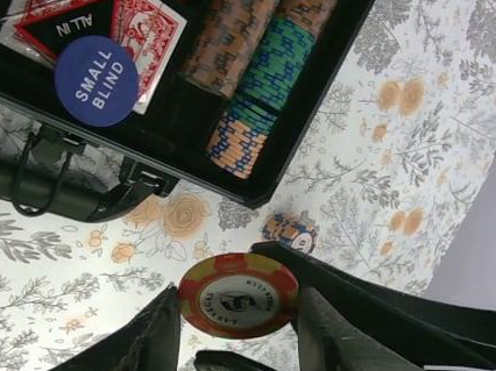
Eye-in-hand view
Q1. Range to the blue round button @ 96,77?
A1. 248 mm

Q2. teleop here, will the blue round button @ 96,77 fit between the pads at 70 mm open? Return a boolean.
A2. True

